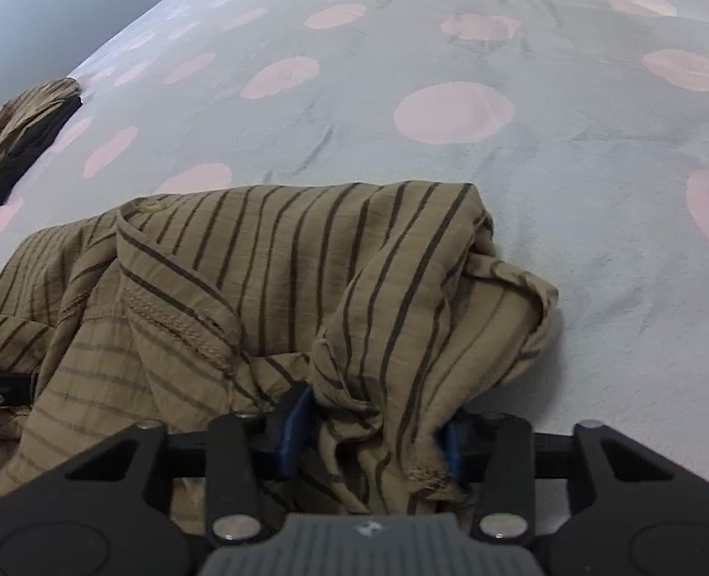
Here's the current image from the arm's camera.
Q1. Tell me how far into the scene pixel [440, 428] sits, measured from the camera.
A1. Estimated at 101 mm.

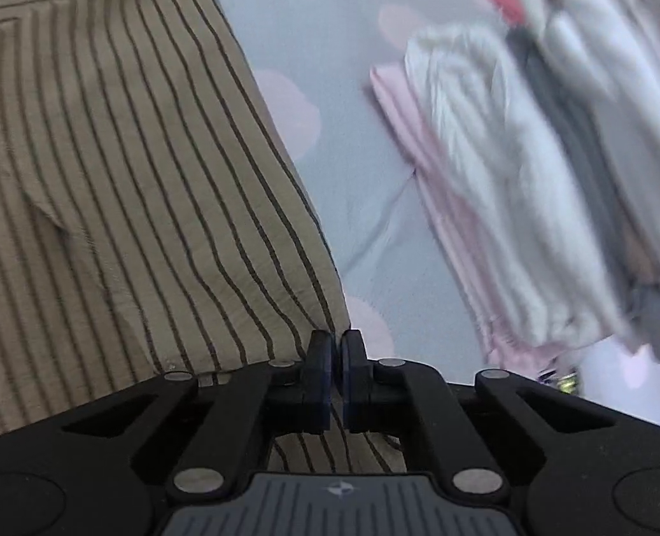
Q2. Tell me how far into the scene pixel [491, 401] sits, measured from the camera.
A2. Estimated at 85 mm.

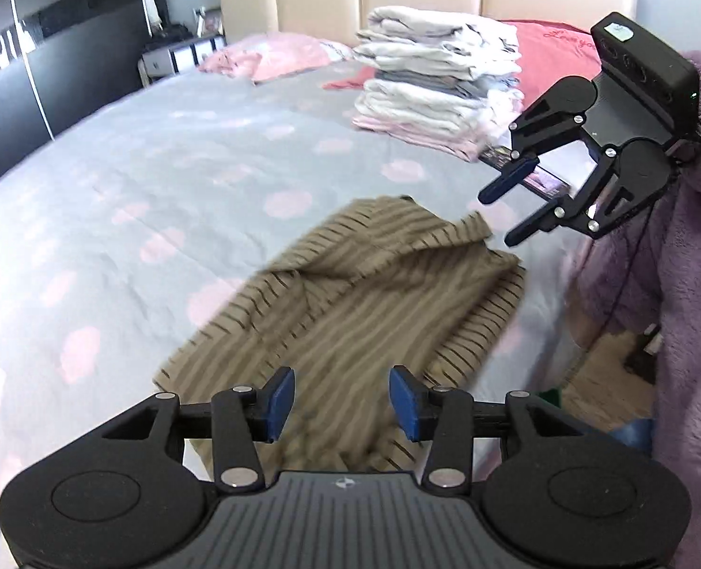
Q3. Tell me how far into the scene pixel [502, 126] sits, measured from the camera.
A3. Estimated at 537 mm.

